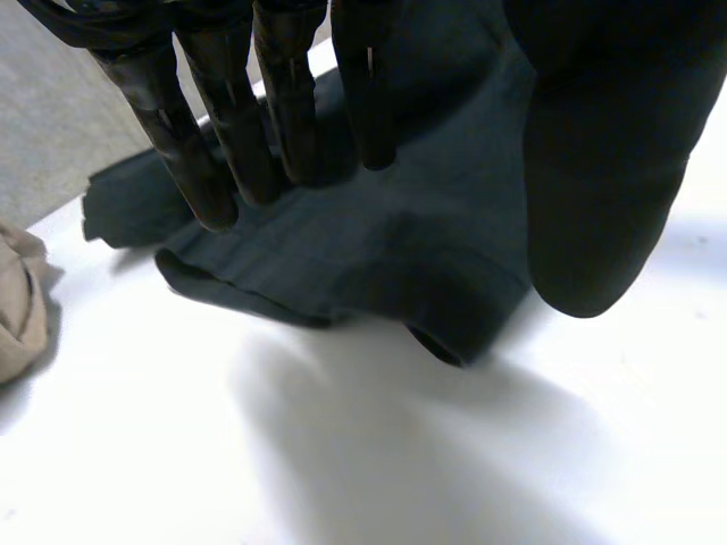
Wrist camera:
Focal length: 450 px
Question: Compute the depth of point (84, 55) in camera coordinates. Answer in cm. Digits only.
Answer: 64.4

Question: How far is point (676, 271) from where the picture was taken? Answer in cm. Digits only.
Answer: 19.1

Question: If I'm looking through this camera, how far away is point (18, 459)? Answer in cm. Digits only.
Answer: 23.1

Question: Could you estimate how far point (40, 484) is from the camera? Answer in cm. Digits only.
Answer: 21.3

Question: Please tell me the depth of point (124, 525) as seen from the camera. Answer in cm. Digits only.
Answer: 18.5

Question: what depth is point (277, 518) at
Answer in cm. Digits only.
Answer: 16.9

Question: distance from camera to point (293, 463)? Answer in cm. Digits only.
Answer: 18.2

